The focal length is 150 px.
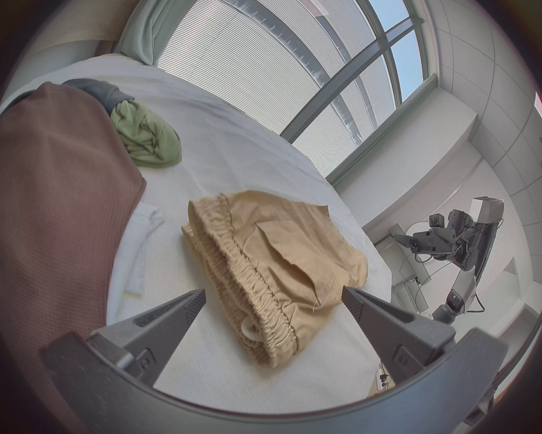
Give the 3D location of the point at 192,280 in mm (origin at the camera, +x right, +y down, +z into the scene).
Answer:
(-72, 58, 118)

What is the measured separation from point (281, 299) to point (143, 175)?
0.206 meters

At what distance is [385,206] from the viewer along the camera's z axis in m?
1.601

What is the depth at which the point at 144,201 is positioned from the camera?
0.124 metres

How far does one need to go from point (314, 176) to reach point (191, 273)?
0.929 m

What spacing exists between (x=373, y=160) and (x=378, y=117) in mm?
615

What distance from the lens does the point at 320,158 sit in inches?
68.89

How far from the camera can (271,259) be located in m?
0.148

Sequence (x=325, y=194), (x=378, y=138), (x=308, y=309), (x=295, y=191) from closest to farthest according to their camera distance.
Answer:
(x=308, y=309) → (x=295, y=191) → (x=325, y=194) → (x=378, y=138)

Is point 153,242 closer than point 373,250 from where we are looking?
Yes

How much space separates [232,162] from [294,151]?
969 millimetres

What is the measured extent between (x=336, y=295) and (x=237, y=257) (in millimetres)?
154

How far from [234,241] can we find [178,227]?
0.222 feet

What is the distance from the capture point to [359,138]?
1657 mm

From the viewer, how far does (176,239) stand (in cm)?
13.1

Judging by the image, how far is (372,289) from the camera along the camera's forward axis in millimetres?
396

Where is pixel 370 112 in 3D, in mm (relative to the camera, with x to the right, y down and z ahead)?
(1261, -1319, 1358)

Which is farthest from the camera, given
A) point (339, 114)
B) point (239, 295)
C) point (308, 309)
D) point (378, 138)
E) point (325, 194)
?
point (378, 138)

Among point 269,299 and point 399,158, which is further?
point 399,158

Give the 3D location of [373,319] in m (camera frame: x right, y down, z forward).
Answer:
(0.050, 0.050, 0.053)

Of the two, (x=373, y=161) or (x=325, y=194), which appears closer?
(x=325, y=194)

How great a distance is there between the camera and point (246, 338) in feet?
0.334

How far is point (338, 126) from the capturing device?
1.425 m
